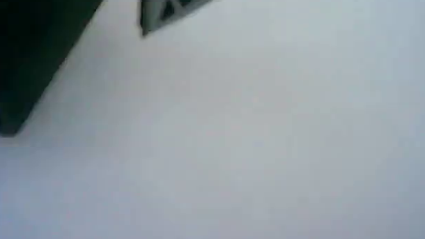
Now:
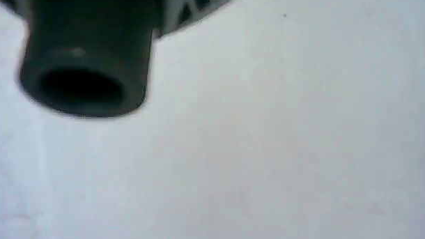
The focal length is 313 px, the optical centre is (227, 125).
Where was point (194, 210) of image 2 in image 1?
out of view
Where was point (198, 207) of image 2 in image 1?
out of view
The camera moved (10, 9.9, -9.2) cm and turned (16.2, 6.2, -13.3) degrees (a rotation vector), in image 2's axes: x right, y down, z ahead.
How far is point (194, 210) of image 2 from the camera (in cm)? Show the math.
In image 1: out of view, so can't triangulate
Depth ≈ 23.6 cm
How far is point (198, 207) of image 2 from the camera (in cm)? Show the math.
In image 1: out of view, so can't triangulate
Depth ≈ 23.6 cm
